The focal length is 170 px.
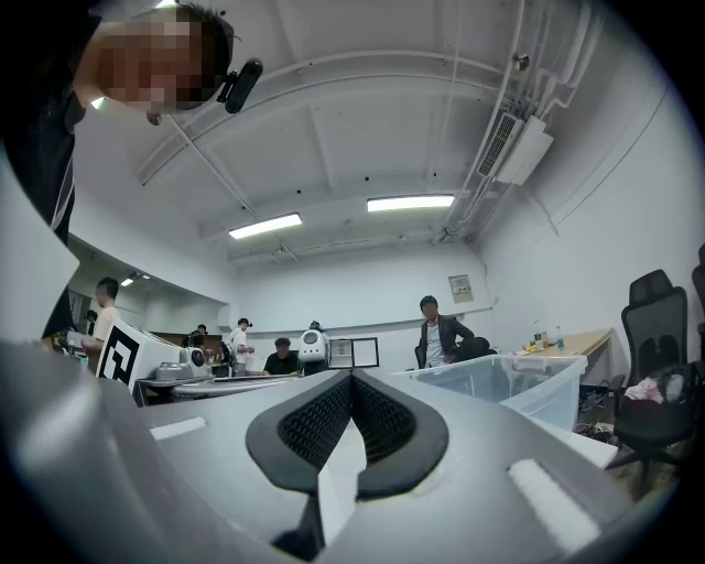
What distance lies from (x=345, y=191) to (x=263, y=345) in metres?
3.37

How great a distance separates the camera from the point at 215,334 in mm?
3305

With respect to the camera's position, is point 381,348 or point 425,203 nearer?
point 425,203

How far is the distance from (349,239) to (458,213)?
2.18 metres

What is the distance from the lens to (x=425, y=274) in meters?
3.13

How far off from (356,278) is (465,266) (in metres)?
2.29

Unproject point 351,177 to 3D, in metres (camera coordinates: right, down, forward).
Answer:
(0.004, -1.600, 2.228)

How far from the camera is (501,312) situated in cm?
245.4

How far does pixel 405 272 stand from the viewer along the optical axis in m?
3.20

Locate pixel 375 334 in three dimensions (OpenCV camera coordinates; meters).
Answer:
(0.435, 0.915, 3.006)

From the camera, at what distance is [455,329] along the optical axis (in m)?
1.44

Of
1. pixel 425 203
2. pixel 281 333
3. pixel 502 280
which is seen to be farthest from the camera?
pixel 281 333

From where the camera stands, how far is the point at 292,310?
3.29 metres

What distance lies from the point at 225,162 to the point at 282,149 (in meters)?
0.86

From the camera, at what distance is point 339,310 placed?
3168mm

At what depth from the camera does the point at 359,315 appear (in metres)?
3.09

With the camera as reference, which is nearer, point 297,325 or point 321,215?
point 321,215
